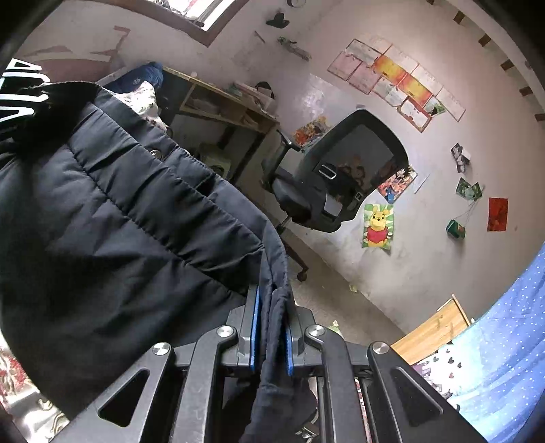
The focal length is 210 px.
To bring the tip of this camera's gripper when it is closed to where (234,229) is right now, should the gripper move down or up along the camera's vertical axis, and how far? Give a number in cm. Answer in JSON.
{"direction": "up", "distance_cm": 4.0}

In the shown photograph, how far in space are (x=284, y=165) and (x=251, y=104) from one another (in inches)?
25.93

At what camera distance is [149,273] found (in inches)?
4.01

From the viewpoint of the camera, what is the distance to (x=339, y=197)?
0.915 m

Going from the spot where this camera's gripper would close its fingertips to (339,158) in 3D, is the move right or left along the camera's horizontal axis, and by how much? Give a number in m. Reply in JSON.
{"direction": "right", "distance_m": 0.293}

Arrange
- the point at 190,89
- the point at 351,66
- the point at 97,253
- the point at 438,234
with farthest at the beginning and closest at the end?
the point at 438,234 > the point at 351,66 > the point at 190,89 > the point at 97,253

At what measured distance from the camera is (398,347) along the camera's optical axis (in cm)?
100.0

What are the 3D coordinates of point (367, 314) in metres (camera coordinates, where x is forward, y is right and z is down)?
(1.582, 0.857, 0.669)

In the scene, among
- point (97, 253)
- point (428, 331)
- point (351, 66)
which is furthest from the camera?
point (351, 66)

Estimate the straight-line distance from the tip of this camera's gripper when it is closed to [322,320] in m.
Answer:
1.233

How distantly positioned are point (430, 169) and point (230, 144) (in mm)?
1776

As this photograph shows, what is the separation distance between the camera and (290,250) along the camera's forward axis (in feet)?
4.234

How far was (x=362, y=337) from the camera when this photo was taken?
4.268 feet

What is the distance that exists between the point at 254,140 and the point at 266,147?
128 mm

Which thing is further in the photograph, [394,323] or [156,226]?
[394,323]

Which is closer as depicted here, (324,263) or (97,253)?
(97,253)

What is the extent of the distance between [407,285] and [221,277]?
2027 millimetres

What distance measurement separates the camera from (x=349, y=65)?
1208mm

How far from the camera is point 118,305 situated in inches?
3.52

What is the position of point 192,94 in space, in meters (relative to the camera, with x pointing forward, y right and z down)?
(0.704, -0.327, -0.612)

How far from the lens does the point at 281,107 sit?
1.536 meters

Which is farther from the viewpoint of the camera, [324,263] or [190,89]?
[324,263]

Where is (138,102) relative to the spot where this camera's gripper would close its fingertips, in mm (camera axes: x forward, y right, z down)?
(340, -420, -469)

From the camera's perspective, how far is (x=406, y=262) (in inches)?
61.11

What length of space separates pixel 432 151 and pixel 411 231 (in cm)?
71.1

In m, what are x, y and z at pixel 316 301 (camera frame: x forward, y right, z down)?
(1.326, 0.323, 0.434)

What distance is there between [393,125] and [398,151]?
2.849 feet
